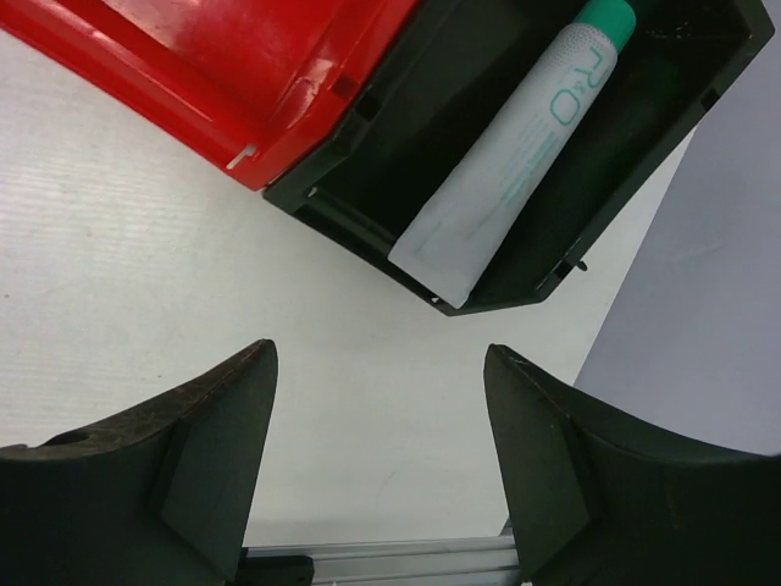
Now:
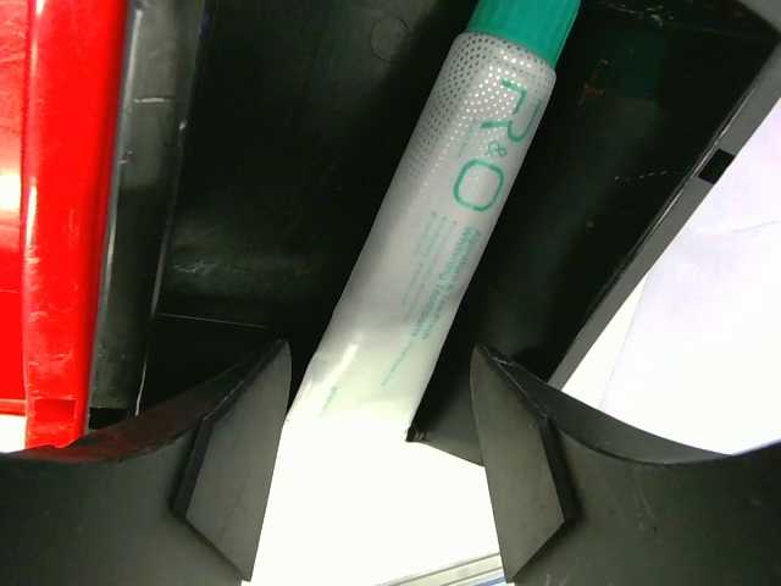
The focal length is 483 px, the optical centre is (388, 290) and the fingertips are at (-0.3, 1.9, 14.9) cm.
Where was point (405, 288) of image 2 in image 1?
[506, 162]
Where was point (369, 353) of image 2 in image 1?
[470, 204]
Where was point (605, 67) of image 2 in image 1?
[646, 61]
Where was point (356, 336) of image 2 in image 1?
[466, 187]
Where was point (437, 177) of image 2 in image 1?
[543, 92]
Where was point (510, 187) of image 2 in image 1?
[582, 116]
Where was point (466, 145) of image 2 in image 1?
[564, 79]
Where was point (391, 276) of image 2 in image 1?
[500, 149]
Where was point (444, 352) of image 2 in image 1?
[513, 228]
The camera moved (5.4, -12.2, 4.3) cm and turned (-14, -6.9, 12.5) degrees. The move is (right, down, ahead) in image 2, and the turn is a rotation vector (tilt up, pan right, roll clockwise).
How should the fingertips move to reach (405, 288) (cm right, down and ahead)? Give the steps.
Same point in image 1: (506, 162)
Lens distortion: small
Without the rotation = (506, 162) rotated by (14, 6.9, -12.5) degrees = (537, -17)
Disparity in y = -17 - 288 = -305 px
Pixels from centre = -17 - 290 = -307 px
Depth = (focal length * move down - pixels from centre * move ahead) / disparity = (483 * (-12.2) - (-307) * 4.3) / (-305) = (-5892.6 - (-1320.1)) / (-305) = -4572.5 / (-305) = 15.0 cm
Right of the camera = (x - centre x) * depth / focal length = (405 - 388) * 15.0 / 483 = 0.5 cm
Down from the camera = (y - centre y) * depth / focal length = (288 - 290) * 15.0 / 483 = -0.1 cm
From the fingertips = (right, down, depth) - fingertips = (0.5, -0.1, 15.0) - (-0.3, 1.9, 14.9) = (0.8, -2.0, 0.1) cm
Between the fingers? no
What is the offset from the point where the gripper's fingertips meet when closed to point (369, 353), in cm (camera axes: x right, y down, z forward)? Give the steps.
Same point in image 1: (470, 204)
Lens distortion: small
Without the rotation = (470, 204) rotated by (14, 6.9, -12.5) degrees = (504, 45)
Disparity in y = 45 - 353 = -308 px
Pixels from centre = 45 - 290 = -245 px
Depth = (focal length * move down - pixels from centre * move ahead) / disparity = (483 * (-12.2) - (-245) * 4.3) / (-308) = (-5892.6 - (-1053.5)) / (-308) = -4839.1 / (-308) = 15.7 cm
Right of the camera = (x - centre x) * depth / focal length = (369 - 388) * 15.7 / 483 = -0.6 cm
Down from the camera = (y - centre y) * depth / focal length = (353 - 290) * 15.7 / 483 = 2.0 cm
From the fingertips = (right, down, depth) - fingertips = (-0.6, 2.0, 15.7) - (-0.3, 1.9, 14.9) = (-0.3, 0.1, 0.8) cm
Between the fingers? yes
